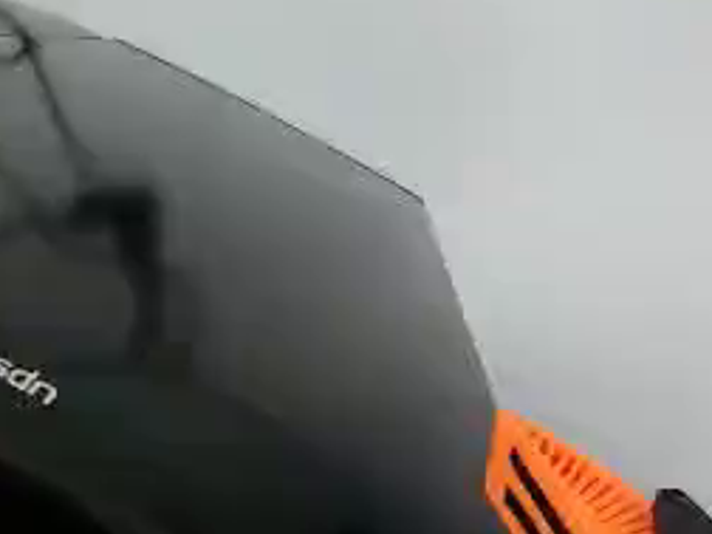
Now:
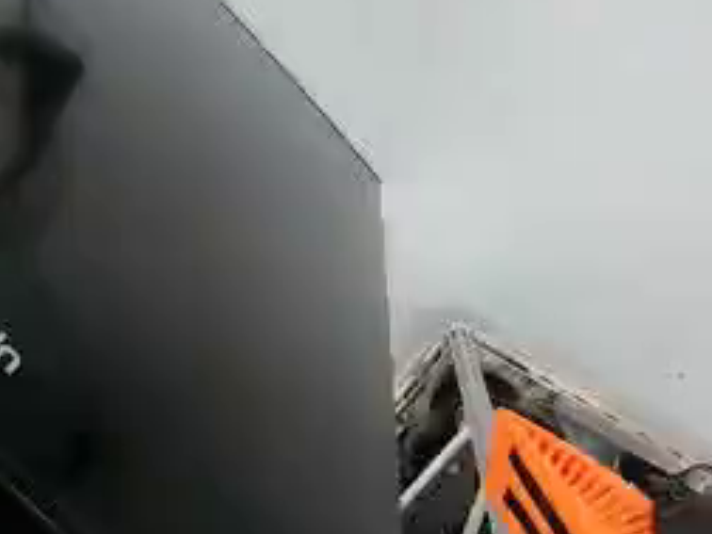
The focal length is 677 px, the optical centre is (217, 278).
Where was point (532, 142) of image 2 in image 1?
[507, 233]
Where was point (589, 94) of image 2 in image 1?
[557, 187]
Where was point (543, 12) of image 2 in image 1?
[506, 114]
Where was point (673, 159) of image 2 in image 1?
[645, 244]
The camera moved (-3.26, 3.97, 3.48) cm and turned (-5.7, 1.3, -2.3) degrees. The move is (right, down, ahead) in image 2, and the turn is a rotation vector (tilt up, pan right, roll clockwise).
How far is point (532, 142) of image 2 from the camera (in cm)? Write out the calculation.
In image 1: (507, 233)
Lens distortion: small
Without the rotation = (507, 233) rotated by (5.7, -1.3, 2.3) degrees = (495, 177)
Shift in x = 495 - 532 = -37 px
Pixels from centre = 495 - 217 = 278 px
Depth = (focal length * move right - pixels from centre * move ahead) / shift = (677 * (-3.26) - 278 * 3.48) / (-37) = (-2207.02 - 967.44) / (-37) = -3174.46 / (-37) = 85.8 cm
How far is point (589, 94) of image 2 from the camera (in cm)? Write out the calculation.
In image 1: (557, 187)
Lens distortion: small
Without the rotation = (557, 187) rotated by (5.7, -1.3, 2.3) degrees = (548, 132)
Shift in x = 548 - 589 = -41 px
Pixels from centre = 548 - 217 = 331 px
Depth = (focal length * move right - pixels from centre * move ahead) / shift = (677 * (-3.26) - 331 * 3.48) / (-41) = (-2207.02 - 1151.88) / (-41) = -3358.9 / (-41) = 81.9 cm
